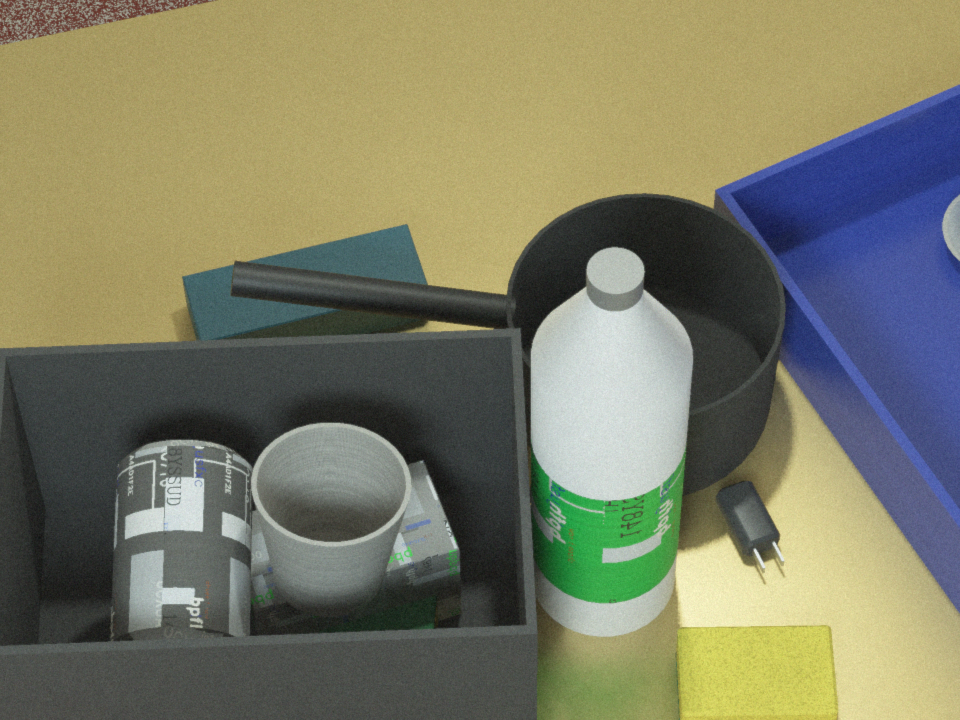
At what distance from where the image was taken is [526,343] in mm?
1862

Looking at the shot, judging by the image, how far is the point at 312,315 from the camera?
184.4cm

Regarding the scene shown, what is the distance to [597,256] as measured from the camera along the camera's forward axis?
4.992 ft

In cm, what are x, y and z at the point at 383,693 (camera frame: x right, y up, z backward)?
(-5.3, -18.4, -160.4)

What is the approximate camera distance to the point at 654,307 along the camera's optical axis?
1548 millimetres

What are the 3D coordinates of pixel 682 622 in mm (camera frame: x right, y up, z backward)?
(122, -158, -1752)

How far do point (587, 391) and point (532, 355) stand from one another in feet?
0.151

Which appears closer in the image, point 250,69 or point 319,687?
point 319,687

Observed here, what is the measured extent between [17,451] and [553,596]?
12.88 inches

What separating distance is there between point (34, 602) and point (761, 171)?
530 millimetres

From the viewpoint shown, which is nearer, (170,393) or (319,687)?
(319,687)

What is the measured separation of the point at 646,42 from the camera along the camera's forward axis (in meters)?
2.012

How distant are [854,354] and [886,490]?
11.3cm

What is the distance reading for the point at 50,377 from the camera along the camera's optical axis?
1.682 meters

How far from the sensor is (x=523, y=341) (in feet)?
6.083

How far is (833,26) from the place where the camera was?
201.8cm

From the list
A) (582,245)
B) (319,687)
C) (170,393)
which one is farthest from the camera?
(582,245)
